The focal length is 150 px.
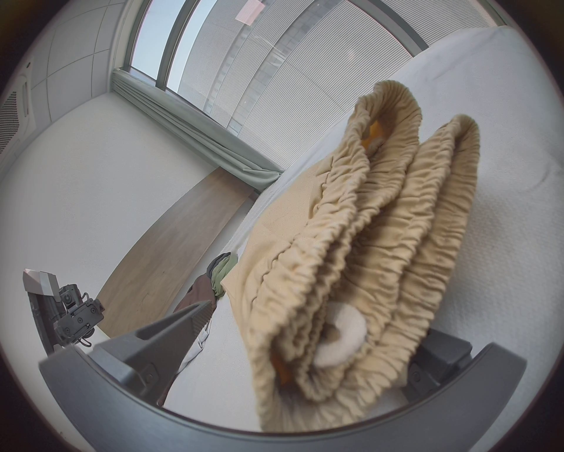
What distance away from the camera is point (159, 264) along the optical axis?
2.398ft

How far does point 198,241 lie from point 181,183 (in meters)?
0.523

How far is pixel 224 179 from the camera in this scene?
124.2 centimetres

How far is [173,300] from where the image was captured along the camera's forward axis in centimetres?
69.6

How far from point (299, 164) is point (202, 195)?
0.779 m

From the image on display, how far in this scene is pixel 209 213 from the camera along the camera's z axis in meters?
1.045

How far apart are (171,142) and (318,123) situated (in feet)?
4.317

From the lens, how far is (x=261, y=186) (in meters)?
1.252

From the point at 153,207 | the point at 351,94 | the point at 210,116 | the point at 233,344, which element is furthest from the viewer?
the point at 210,116

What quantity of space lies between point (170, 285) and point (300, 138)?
1.309 meters

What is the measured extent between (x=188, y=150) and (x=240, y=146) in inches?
22.47

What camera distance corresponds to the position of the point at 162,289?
0.683m

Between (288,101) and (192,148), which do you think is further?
(192,148)

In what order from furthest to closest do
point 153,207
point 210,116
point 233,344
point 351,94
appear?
point 210,116 > point 153,207 > point 351,94 > point 233,344

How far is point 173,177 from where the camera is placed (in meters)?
1.026

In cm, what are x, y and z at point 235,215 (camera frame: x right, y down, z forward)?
(-36.9, -8.6, 119.2)

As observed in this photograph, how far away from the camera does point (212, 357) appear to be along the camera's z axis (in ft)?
0.587

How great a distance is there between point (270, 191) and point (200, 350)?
0.836 meters

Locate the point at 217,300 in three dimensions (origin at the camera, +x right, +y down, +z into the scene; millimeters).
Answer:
(-171, 198, 367)

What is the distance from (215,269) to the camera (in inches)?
16.97

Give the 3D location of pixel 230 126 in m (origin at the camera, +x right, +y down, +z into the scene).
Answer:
(-0.442, -0.867, 1.146)

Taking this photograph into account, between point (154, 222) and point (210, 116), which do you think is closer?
point (154, 222)

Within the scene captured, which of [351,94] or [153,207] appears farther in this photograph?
[153,207]
